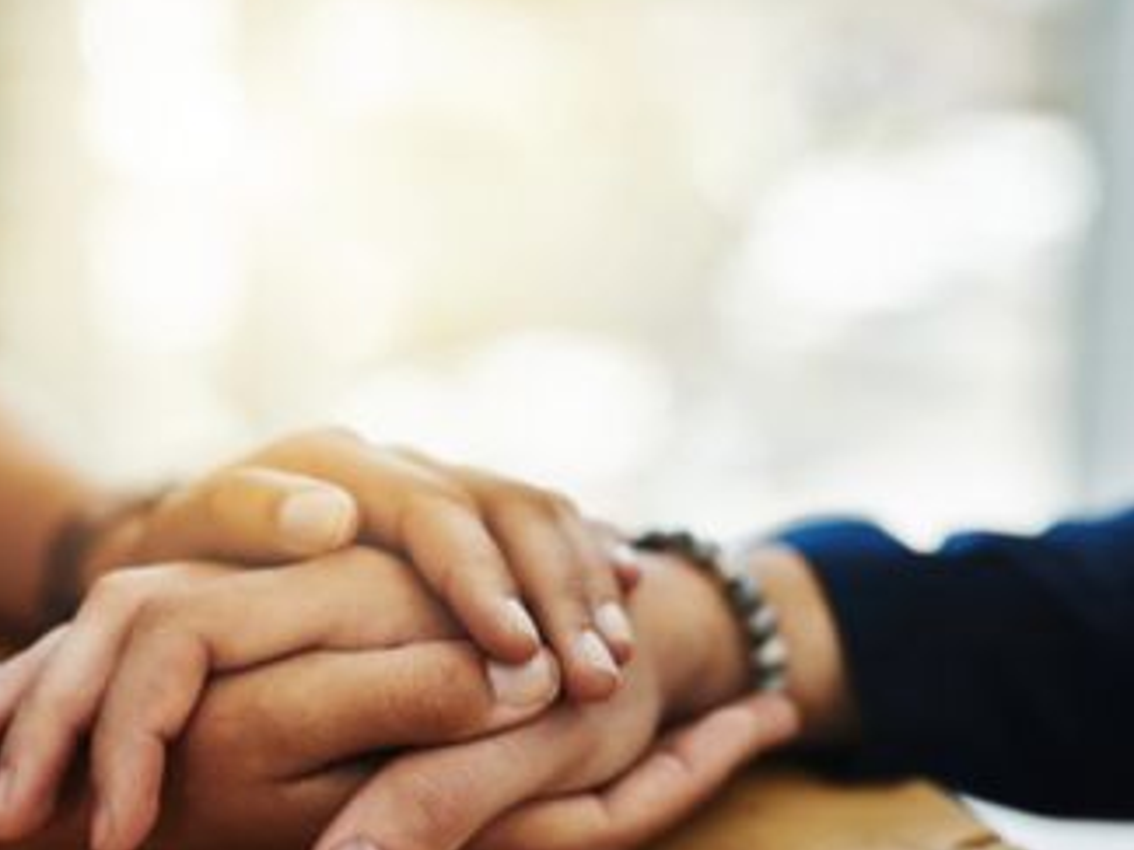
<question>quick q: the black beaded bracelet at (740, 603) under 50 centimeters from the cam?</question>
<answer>No.</answer>
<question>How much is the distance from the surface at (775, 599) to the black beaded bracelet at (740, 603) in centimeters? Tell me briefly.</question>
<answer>Close to 2.5 centimeters.</answer>
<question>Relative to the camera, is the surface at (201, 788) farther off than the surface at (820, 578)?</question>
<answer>No.</answer>
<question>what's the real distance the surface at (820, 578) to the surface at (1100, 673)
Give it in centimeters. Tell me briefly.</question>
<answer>Somewhere around 10.1 centimeters.</answer>
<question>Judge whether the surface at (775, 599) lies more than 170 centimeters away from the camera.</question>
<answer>No.</answer>
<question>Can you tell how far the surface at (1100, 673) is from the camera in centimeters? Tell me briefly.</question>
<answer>Roughly 89.0 centimeters from the viewpoint.</answer>
